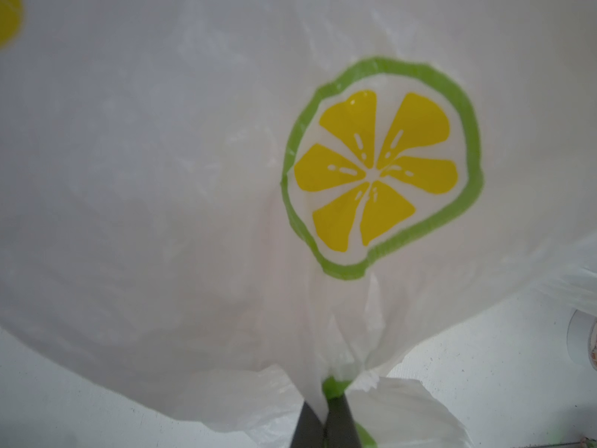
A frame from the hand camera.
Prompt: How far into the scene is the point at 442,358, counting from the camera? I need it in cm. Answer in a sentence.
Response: From where the picture was taken, the point at 442,358 is about 27.7 centimeters away.

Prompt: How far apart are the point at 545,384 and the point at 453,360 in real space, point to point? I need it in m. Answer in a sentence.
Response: Between the point at 545,384 and the point at 453,360, the distance is 0.181 meters.

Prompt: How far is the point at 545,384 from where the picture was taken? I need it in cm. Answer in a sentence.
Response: Seen from the camera, the point at 545,384 lies at a depth of 32.6 centimeters.

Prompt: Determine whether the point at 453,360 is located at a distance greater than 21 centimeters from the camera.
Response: Yes.

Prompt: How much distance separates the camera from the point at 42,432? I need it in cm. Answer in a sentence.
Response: From the viewpoint of this photo, the point at 42,432 is 17.9 centimeters away.

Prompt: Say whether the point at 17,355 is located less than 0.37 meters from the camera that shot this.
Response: Yes.

